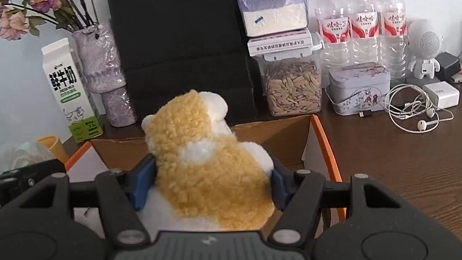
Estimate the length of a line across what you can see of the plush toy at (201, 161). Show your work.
Real span ~ 5.4 cm
Endpoints: (157, 166), (268, 155)
Span in pixels = sqrt((268 - 157)**2 + (166 - 155)**2) = 112 px
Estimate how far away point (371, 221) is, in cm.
5.5
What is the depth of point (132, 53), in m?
0.505
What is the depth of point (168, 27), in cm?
46.3
